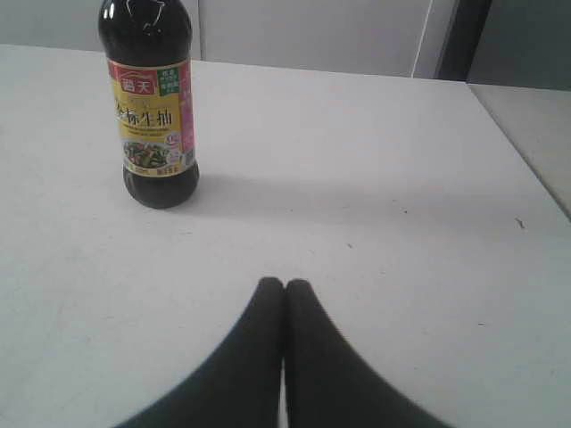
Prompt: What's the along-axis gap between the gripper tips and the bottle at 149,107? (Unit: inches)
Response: ~9.2 in.

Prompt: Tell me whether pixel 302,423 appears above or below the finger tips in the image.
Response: Below.

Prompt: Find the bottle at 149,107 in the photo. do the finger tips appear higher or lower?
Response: Lower.

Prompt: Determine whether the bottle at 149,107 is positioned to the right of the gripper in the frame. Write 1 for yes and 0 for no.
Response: 0

